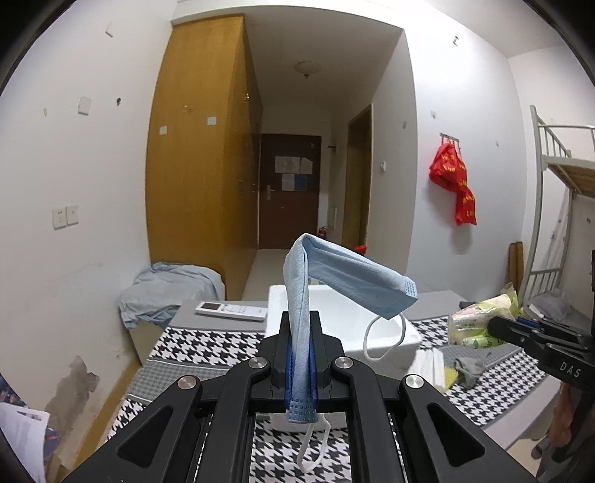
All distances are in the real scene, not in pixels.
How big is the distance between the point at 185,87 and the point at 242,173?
1071 mm

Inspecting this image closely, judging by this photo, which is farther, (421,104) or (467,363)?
(421,104)

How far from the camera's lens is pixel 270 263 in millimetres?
3343

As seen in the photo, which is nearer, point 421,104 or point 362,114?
point 421,104

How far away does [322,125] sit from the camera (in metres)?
3.531

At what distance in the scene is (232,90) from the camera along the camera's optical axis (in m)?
1.211

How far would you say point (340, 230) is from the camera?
123.28 inches

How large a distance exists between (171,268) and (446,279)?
206.6 centimetres

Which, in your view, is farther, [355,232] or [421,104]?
[355,232]

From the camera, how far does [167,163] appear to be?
1250mm

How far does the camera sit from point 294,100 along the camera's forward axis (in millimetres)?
3119

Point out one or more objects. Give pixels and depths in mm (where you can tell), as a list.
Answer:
- wooden wardrobe (201, 156): 1269 mm
- red bag (452, 178): 1223 mm
- houndstooth-covered table (208, 346): 437 mm
- corridor door (290, 193): 3853 mm
- white foam box (376, 327)

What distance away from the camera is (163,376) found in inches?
12.93

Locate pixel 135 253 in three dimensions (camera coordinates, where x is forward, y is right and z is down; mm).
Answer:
(1218, -1073, -36)

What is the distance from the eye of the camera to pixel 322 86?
249.1 cm

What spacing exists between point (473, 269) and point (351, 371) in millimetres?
2125

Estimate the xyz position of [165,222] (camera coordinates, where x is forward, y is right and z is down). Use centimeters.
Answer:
(136.9, -91.8, -25.0)

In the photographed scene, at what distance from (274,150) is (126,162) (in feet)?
9.745
